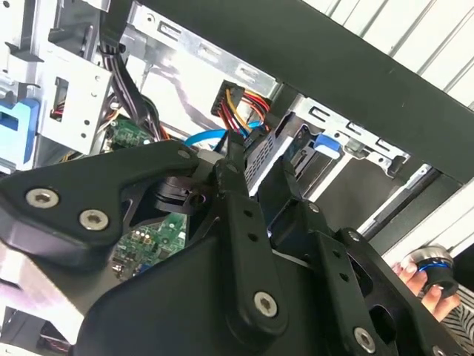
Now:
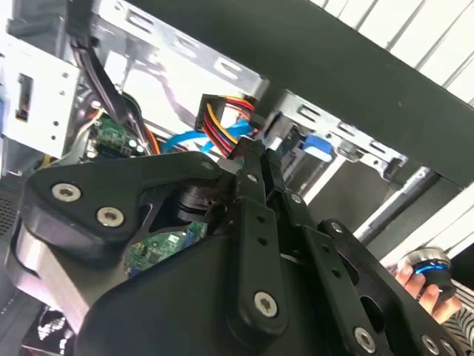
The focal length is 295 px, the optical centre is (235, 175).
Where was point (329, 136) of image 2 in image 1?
[338, 135]
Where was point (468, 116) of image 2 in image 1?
[466, 117]
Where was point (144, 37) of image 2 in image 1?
[172, 45]
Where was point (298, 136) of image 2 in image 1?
[309, 135]
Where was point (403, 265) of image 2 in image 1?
[407, 264]
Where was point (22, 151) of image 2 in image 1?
[52, 148]
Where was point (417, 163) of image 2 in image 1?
[419, 160]
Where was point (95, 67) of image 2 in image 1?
[120, 71]
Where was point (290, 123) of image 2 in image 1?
[301, 123]
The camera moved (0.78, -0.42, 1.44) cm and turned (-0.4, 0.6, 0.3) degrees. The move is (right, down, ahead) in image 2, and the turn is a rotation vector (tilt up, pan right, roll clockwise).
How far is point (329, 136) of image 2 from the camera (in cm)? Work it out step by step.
In image 1: (338, 135)
Lens distortion: small
Corrected for the turn = (338, 135) rotated by (0.4, -0.6, -0.3) degrees = (334, 133)
Disparity in x = 334 - 329 = 5 px, too small to triangulate
Estimated depth ≈ 17.0 cm
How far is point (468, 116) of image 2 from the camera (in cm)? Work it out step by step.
In image 1: (466, 117)
Lens distortion: small
Corrected for the turn = (466, 117) rotated by (0.4, -0.6, -0.3) degrees = (461, 114)
Disparity in x = 461 - 468 = -7 px, too small to triangulate
Estimated depth ≈ 14.5 cm
